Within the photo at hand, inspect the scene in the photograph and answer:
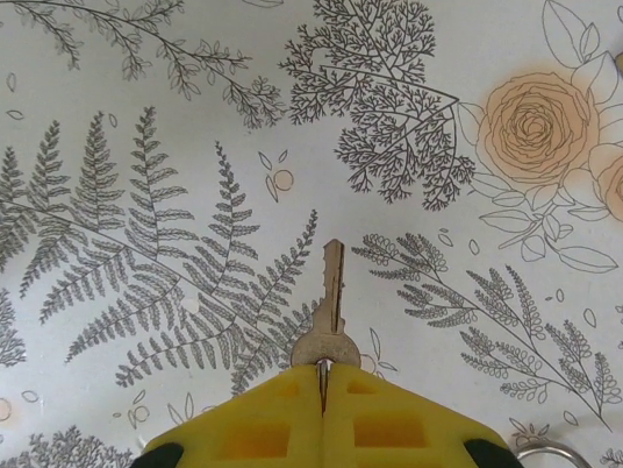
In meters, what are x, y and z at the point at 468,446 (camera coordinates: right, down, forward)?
(0.021, 0.029, 0.062)

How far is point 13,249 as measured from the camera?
0.176m

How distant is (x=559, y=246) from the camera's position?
159mm

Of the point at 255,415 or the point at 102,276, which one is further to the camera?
the point at 102,276

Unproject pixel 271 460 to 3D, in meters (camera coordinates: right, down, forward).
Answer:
(-0.005, 0.030, 0.061)

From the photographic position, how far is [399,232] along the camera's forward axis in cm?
16.3

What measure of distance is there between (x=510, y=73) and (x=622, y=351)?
105 mm

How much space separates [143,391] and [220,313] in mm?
43

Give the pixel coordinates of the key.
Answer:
[333,306]

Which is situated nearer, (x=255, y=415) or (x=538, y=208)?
(x=255, y=415)

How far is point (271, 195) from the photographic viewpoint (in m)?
0.166

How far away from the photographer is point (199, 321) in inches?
6.76

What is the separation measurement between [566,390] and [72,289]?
18.7 cm

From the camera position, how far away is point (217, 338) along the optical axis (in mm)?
172

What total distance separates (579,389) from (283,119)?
144mm

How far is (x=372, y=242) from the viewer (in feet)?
0.538

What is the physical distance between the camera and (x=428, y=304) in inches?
6.46
